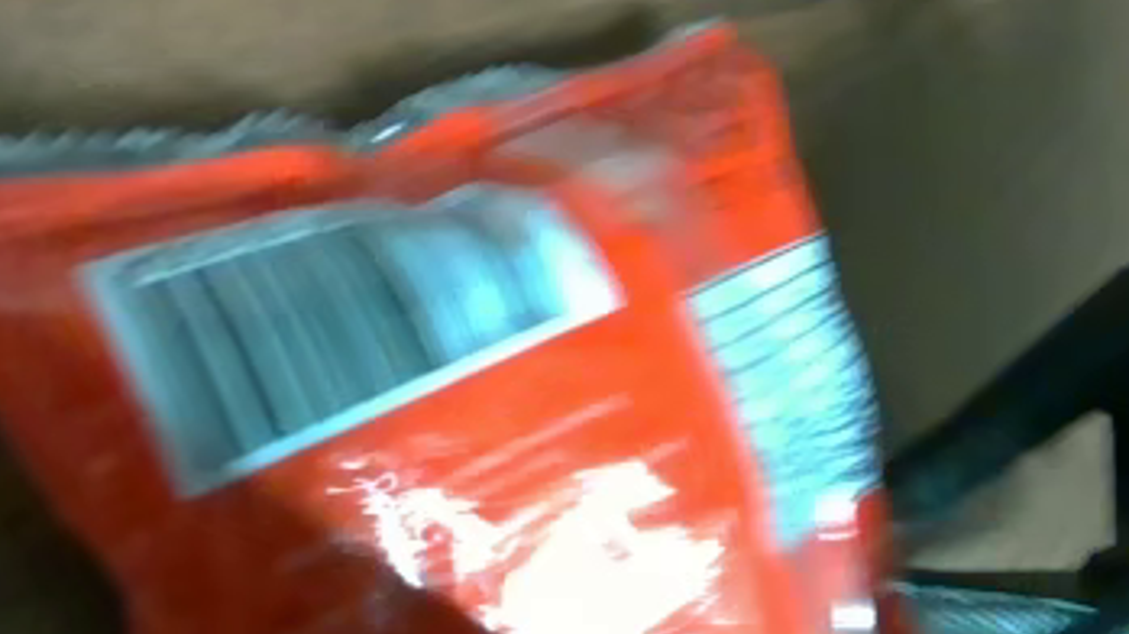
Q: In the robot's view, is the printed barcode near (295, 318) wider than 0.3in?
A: Yes.
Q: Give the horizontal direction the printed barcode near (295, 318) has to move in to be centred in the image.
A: right
